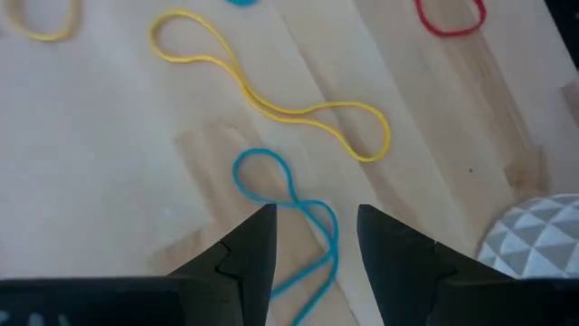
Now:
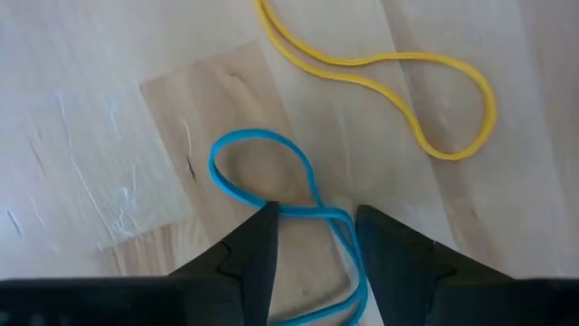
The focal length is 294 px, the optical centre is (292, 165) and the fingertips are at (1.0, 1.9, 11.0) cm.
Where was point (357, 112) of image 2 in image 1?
[310, 140]
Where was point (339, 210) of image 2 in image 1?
[309, 201]
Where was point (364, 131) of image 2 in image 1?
[316, 151]
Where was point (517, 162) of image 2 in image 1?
[409, 157]
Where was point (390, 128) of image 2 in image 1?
[331, 147]
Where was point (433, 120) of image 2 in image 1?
[356, 139]
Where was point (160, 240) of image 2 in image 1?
[193, 242]
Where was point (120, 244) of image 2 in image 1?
[165, 248]
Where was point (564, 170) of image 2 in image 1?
[436, 159]
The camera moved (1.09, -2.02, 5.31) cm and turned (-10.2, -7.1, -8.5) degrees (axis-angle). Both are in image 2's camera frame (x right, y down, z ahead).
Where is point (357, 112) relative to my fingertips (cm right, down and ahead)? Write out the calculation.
In image 1: (310, 140)
Lens distortion: small
Corrected for the turn = (310, 140) rotated by (10.2, 7.1, 8.5) degrees = (356, 91)
Parallax in y = 91 - 112 = -21 px
Pixels from centre = 91 - 165 = -74 px
Depth = (focal length * move down - pixels from centre * move ahead) / parallax = (294 * (-2.02) - (-74) * 5.31) / (-21) = (-593.88 - (-392.94)) / (-21) = -200.94 / (-21) = 9.6 cm
Right of the camera = (x - centre x) * depth / focal length = (357 - 292) * 9.6 / 294 = 2.1 cm
Down from the camera = (y - centre y) * depth / focal length = (112 - 165) * 9.6 / 294 = -1.7 cm
Offset = (right, down, depth) - fingertips = (2.1, -1.7, 9.6) - (1.0, 1.9, 11.0) = (1.1, -3.6, -1.4) cm
Is that point where the fingertips would close? no
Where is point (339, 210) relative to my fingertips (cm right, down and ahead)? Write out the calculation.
In image 1: (309, 201)
Lens distortion: small
Corrected for the turn = (309, 201) rotated by (10.2, 7.1, 8.5) degrees = (344, 154)
Parallax in y = 154 - 210 = -56 px
Pixels from centre = 154 - 165 = -11 px
Depth = (focal length * move down - pixels from centre * move ahead) / parallax = (294 * (-2.02) - (-11) * 5.31) / (-56) = (-593.88 - (-58.41)) / (-56) = -535.47 / (-56) = 9.6 cm
Right of the camera = (x - centre x) * depth / focal length = (339 - 292) * 9.6 / 294 = 1.5 cm
Down from the camera = (y - centre y) * depth / focal length = (210 - 165) * 9.6 / 294 = 1.5 cm
Offset = (right, down, depth) - fingertips = (1.5, 1.5, 9.6) - (1.0, 1.9, 11.0) = (0.5, -0.4, -1.4) cm
Is that point where the fingertips would close? yes
